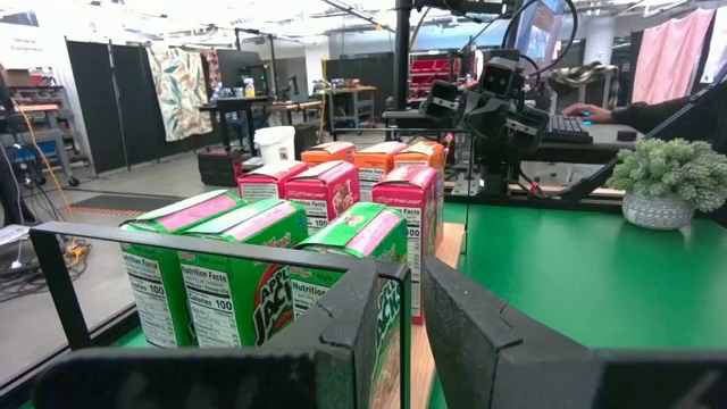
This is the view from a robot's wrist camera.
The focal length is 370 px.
> Say which is more distant from the camera: pixel (201, 283) or pixel (31, 120).
1) pixel (31, 120)
2) pixel (201, 283)
1
> Check if pixel (269, 227) is closer to camera than pixel (114, 83).
1) No
2) Yes
2
> closer one? pixel (578, 281) / pixel (701, 156)
1) pixel (578, 281)
2) pixel (701, 156)
1
> How far from the camera would you say pixel (663, 347) is?
1) 4.9 inches
2) 13.6 inches
3) 9.7 inches
4) 6.9 inches
2
> How far does pixel (663, 347) sit from pixel (578, 281)?
1) 8.3 inches
2) 4.7 inches
2
> dist pixel (31, 120) to pixel (114, 83)?
1) 42.6 inches
2) 19.4 inches
3) 4.0 inches
4) 8.8 inches
1
